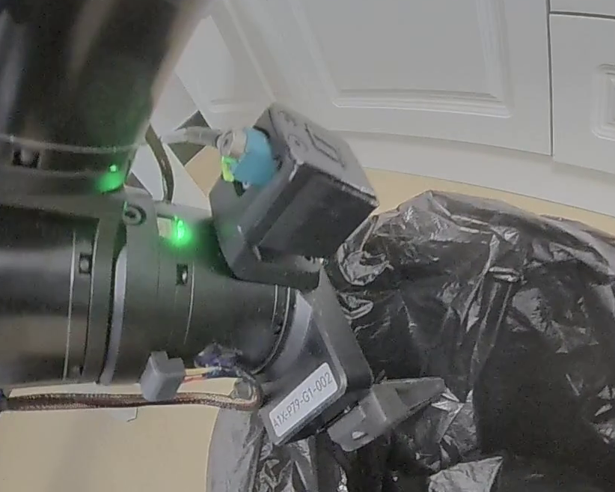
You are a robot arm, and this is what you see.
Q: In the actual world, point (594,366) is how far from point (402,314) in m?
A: 0.095 m
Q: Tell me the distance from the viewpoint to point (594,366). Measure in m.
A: 0.125 m
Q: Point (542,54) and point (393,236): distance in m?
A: 0.326 m
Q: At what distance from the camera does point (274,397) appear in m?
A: 0.143 m
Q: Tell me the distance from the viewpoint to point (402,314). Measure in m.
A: 0.185 m
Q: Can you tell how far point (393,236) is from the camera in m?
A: 0.184 m
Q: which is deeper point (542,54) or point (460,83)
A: point (460,83)
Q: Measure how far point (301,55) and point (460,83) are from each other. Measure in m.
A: 0.268 m
